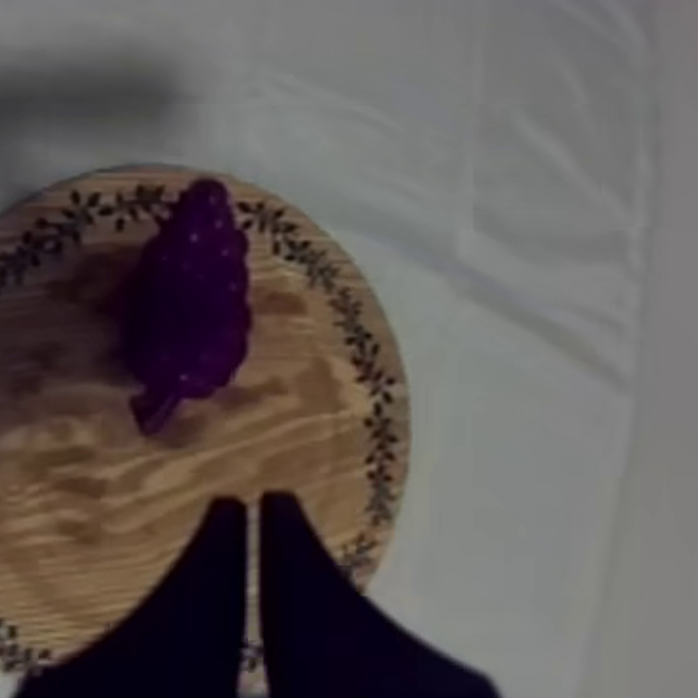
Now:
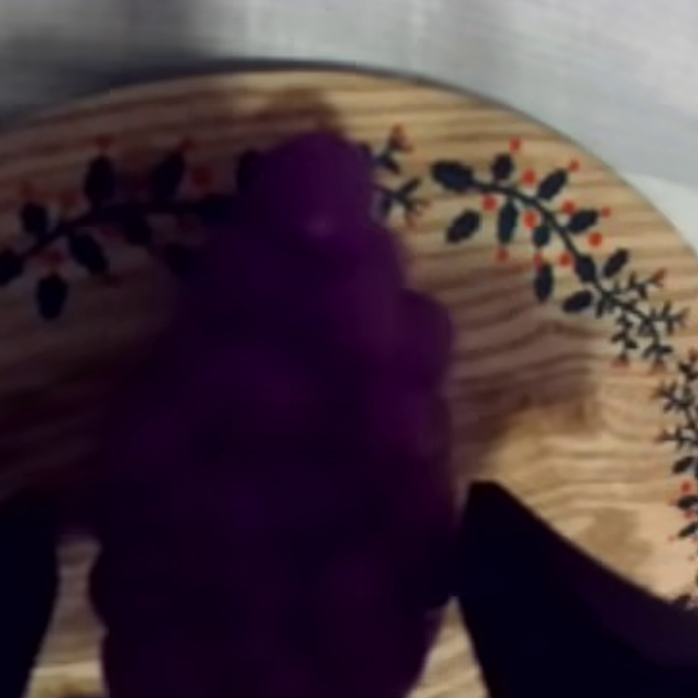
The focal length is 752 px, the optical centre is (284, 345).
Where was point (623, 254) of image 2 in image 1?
[308, 242]
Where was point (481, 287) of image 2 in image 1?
[253, 246]
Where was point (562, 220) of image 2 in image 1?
[282, 227]
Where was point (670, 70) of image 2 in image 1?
[329, 182]
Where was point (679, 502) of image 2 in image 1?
[352, 360]
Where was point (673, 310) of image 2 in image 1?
[332, 267]
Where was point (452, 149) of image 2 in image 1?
[243, 198]
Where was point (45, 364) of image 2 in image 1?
[113, 246]
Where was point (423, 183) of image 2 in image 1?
[234, 208]
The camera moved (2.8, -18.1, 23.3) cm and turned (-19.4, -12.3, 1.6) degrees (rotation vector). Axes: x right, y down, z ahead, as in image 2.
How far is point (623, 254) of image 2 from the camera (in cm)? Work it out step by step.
Same point in image 1: (308, 242)
Lens distortion: too large to triangulate
Depth ≈ 14.1 cm
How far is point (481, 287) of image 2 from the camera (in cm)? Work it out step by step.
Same point in image 1: (253, 246)
Lens distortion: small
Without the rotation = (253, 246) rotated by (19.4, 12.3, -1.6) degrees = (416, -43)
Parallax in y = -43 - 287 = -330 px
Pixels from centre = -43 - 345 = -388 px
Depth = (focal length × move down - pixels from centre × move ahead) / parallax = (752 × (-18.1) - (-388) × 23.3) / (-330) = (-13611.2 - (-9040.4)) / (-330) = -4570.8 / (-330) = 13.9 cm
